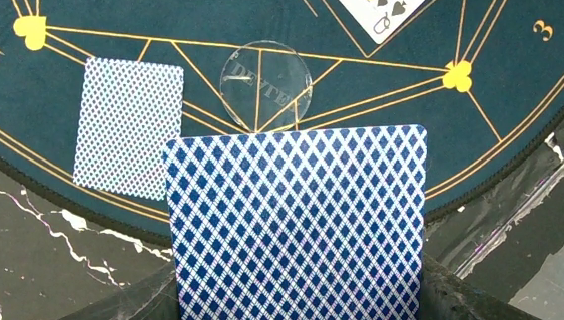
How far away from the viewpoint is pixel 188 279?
102 mm

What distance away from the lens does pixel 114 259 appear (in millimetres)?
330

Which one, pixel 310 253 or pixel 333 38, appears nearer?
pixel 310 253

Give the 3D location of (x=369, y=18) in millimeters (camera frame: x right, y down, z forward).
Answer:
(62, -99, 308)

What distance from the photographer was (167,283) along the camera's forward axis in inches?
4.06

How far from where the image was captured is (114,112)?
30.8cm

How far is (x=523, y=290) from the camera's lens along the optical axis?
35.2 centimetres

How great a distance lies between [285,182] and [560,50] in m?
0.316

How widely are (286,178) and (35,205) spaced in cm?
28.2

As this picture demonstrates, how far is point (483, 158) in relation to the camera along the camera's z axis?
1.079 ft

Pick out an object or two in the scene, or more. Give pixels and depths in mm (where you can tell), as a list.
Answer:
- held card (300,252): 104 mm
- face-down card (127,126): 310 mm
- clear dealer button (264,82)

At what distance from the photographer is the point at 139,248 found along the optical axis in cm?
32.9

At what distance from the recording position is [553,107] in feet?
1.078

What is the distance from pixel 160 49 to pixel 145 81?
0.024 meters

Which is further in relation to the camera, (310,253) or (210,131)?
(210,131)

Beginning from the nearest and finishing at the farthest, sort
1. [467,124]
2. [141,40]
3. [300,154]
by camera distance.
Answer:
[300,154]
[141,40]
[467,124]

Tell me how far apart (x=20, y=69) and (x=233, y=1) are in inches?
5.79

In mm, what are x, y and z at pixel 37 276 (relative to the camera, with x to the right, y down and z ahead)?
(-181, 87, 329)
